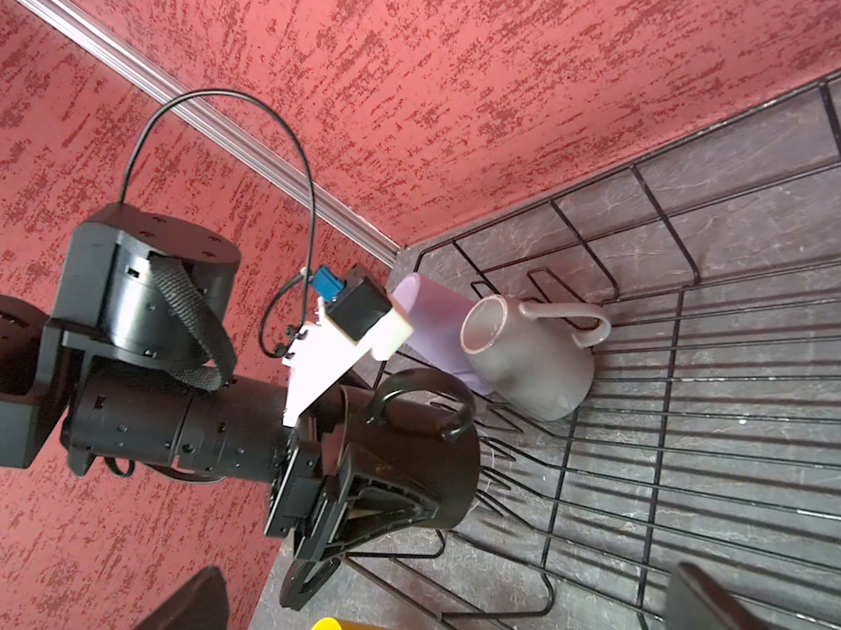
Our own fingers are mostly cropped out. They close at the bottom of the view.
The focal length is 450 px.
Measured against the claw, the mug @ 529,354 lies right.
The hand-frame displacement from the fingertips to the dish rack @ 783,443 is 22.2 centimeters to the right, 9.9 centimeters down and 17.3 centimeters forward.
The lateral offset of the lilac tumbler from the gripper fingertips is 0.7 centimeters to the left.
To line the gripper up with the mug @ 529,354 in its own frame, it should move 7.0 centimeters to the right and 8.3 centimeters down.
